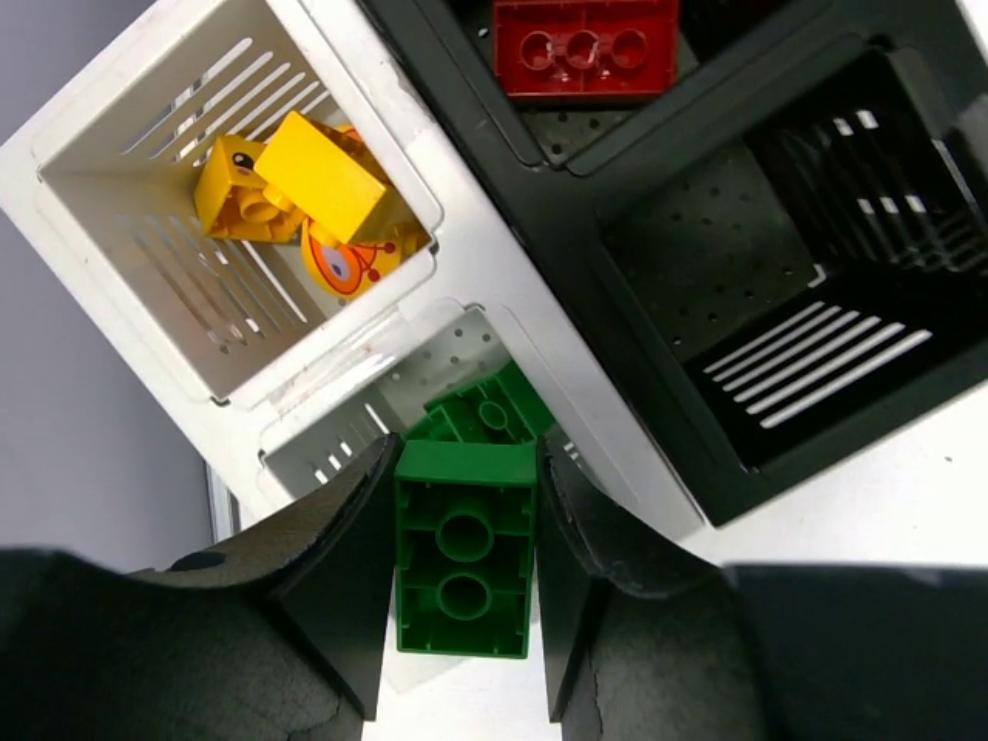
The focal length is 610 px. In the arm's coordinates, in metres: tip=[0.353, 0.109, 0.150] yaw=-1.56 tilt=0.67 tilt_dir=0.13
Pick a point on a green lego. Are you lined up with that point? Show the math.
Green lego: pixel (465, 494)
Spot straight below the gripper: (467, 446)
Gap right in the picture ~ 0.002 m
Gap up in the picture ~ -0.005 m
Picture right, in the arm's axes = (cos(yaw), sin(yaw)) = (cos(-1.56), sin(-1.56)) = (0.011, -1.000)
Picture up, in the arm's axes = (-sin(yaw), cos(yaw)) = (1.000, 0.011)
Move = gap right * picture right + gap up * picture up = 0.002 * (0.011, -1.000) + (-0.005) * (1.000, 0.011) = (-0.005, -0.002) m
Target = tip + move = (0.353, 0.109) + (-0.005, -0.002) = (0.348, 0.107) m
Distance to move = sqrt((-0.005)**2 + (-0.002)**2) = 0.005 m
Lined up (within 0.02 m)? 0.005 < 0.02, so yes
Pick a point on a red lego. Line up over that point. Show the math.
Red lego: pixel (564, 50)
Spot straight below the gripper: (467, 446)
Gap right in the picture ~ 0.021 m
Gap up in the picture ~ 0.117 m
Picture right, in the arm's axes = (cos(yaw), sin(yaw)) = (cos(-1.56), sin(-1.56)) = (0.011, -1.000)
Picture up, in the arm's axes = (-sin(yaw), cos(yaw)) = (1.000, 0.011)
Move = gap right * picture right + gap up * picture up = 0.021 * (0.011, -1.000) + 0.117 * (1.000, 0.011) = (0.117, -0.020) m
Target = tip + move = (0.353, 0.109) + (0.117, -0.020) = (0.470, 0.089) m
Distance to move = sqrt(0.117**2 + (-0.020)**2) = 0.119 m
Already lined up (within 0.02 m)? 0.119 >= 0.02, so no
